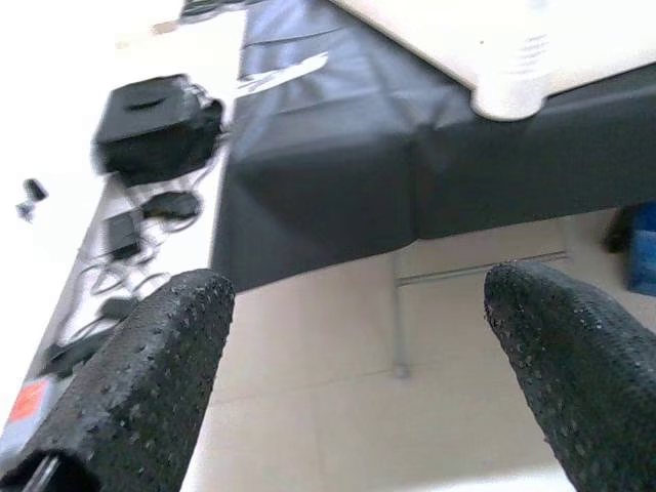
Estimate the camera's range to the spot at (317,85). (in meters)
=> 0.450
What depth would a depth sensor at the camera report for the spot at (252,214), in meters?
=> 0.364
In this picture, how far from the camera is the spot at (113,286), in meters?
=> 1.252
